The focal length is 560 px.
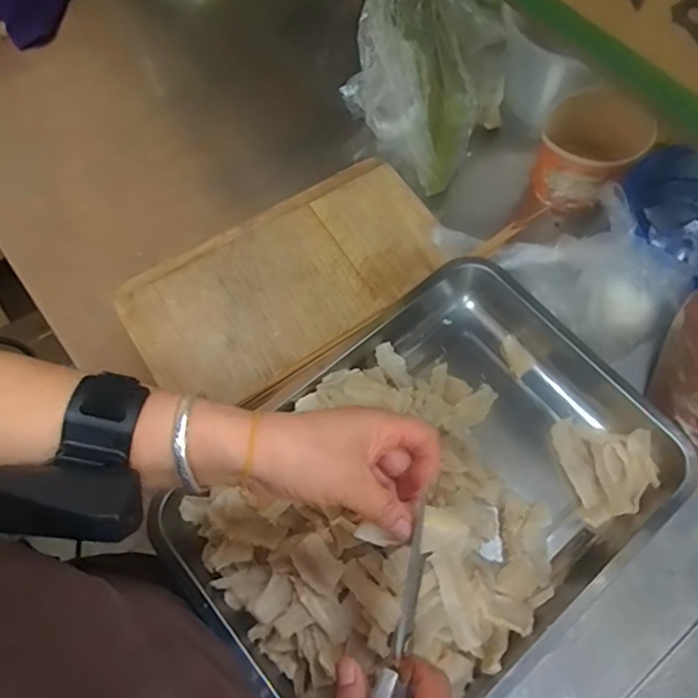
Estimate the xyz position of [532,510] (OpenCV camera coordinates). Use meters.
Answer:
(0.160, 0.140, 0.475)

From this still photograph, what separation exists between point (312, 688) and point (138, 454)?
23.4 centimetres

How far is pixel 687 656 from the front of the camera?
18.52 inches

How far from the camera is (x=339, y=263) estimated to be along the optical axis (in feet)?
1.967

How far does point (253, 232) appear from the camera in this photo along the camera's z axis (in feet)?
2.017

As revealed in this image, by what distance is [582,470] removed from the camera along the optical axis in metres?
0.492

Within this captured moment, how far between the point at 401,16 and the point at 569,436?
1.821 ft

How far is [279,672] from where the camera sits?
1.380ft

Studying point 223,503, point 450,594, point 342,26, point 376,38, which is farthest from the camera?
point 342,26

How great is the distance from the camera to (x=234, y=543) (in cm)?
44.3

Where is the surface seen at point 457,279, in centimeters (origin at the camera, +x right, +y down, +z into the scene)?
(10.6, -6.7, 54.3)

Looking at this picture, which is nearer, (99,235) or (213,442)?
(213,442)

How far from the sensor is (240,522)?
1.474ft

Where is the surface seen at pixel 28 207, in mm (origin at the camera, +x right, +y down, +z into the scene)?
(-383, -169, 695)

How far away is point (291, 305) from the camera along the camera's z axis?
22.64 inches

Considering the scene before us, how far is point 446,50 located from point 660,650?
675 millimetres

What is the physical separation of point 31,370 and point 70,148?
499 mm

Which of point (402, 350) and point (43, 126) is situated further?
point (43, 126)

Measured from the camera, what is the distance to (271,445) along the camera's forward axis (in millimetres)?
310

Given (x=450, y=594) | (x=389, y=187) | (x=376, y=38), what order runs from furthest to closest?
1. (x=376, y=38)
2. (x=389, y=187)
3. (x=450, y=594)

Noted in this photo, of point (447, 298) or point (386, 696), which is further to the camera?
point (447, 298)

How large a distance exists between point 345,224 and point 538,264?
0.692 feet

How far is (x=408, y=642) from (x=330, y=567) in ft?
0.326
